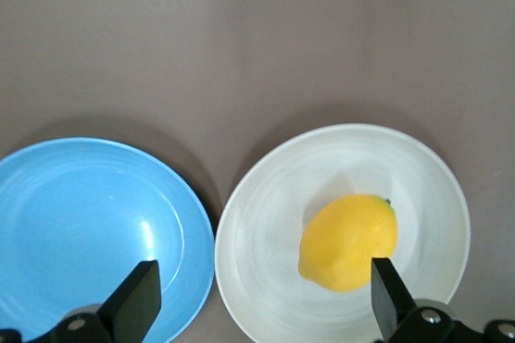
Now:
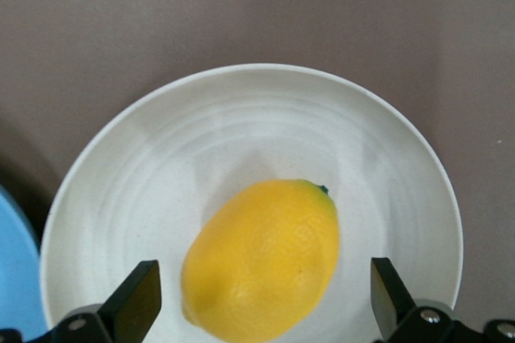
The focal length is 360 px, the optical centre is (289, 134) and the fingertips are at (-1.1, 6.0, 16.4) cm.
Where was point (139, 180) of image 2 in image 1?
[267, 189]
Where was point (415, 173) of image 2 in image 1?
[442, 193]
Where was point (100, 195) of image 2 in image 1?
[244, 198]
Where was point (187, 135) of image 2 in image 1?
[299, 162]
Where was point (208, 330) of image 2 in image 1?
[318, 283]
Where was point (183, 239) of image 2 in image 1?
[290, 227]
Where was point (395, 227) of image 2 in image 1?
[425, 226]
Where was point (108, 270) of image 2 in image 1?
[242, 244]
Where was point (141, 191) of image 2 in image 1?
[267, 196]
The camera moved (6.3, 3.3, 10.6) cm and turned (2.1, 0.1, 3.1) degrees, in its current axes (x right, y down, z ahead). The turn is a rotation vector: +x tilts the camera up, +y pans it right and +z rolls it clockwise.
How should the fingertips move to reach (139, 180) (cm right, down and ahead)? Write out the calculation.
In image 1: (267, 189)
Lens distortion: small
Corrected for the turn = (267, 189) rotated by (-2.1, -0.1, -3.1) degrees = (270, 204)
Shift in x = 270 - 139 = 131 px
Pixels from centre = 270 - 289 = -19 px
Depth = (focal length * move right - pixels from centre * move ahead) / shift = (360 * 6.3 - (-19) * 10.6) / 131 = (2268 - (-201.4)) / 131 = 2469.4 / 131 = 18.9 cm
Right of the camera = (x - centre x) * depth / focal length = (139 - 289) * 18.9 / 360 = -7.9 cm
Down from the camera = (y - centre y) * depth / focal length = (180 - 134) * 18.9 / 360 = 2.4 cm
From the fingertips = (right, down, depth) - fingertips = (-7.9, 2.4, 18.9) - (-1.1, 6.0, 16.4) = (-6.8, -3.6, 2.5) cm
Between the fingers? no
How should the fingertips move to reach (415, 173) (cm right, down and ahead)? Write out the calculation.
In image 1: (442, 193)
Lens distortion: small, but the parallax is too slight for a reliable depth
Estimated depth ~ 20.0 cm
Right of the camera = (x - centre x) * depth / focal length = (415 - 289) * 20.0 / 360 = 7.0 cm
Down from the camera = (y - centre y) * depth / focal length = (173 - 134) * 20.0 / 360 = 2.2 cm
From the fingertips = (right, down, depth) - fingertips = (7.0, 2.2, 20.0) - (-1.1, 6.0, 16.4) = (8.1, -3.8, 3.6) cm
Between the fingers? no
